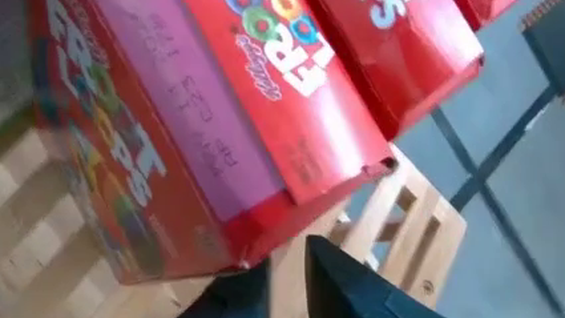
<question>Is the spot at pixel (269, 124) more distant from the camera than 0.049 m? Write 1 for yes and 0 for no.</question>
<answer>1</answer>
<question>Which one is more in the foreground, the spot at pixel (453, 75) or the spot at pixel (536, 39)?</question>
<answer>Going with the spot at pixel (453, 75).</answer>
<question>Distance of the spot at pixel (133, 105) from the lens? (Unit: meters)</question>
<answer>Around 0.088 m.</answer>
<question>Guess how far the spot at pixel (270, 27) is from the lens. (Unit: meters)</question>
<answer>0.087 m.</answer>
